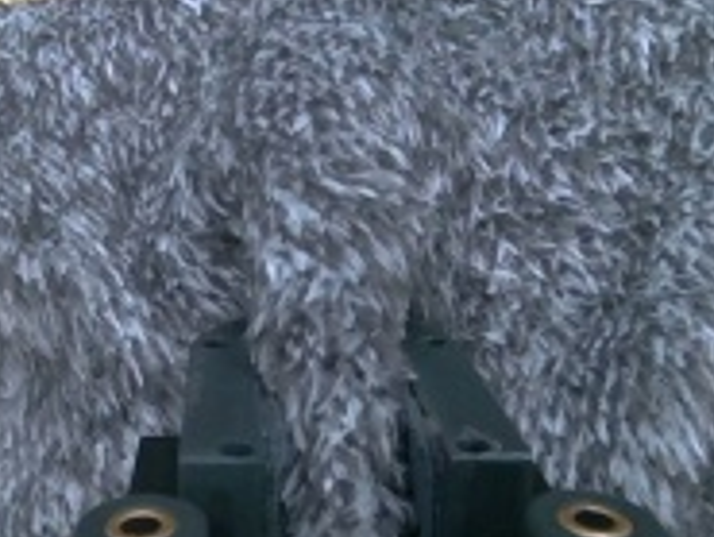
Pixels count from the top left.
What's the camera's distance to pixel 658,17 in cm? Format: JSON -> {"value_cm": 16.4}
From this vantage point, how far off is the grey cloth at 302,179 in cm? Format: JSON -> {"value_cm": 11.6}
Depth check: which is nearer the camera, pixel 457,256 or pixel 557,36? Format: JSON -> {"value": "pixel 457,256"}
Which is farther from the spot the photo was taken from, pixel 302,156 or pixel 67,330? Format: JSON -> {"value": "pixel 302,156"}
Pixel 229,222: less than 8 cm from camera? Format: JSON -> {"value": false}
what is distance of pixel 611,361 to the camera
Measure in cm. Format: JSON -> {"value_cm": 10.4}
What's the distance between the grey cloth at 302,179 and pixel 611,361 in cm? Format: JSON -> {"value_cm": 4.6}
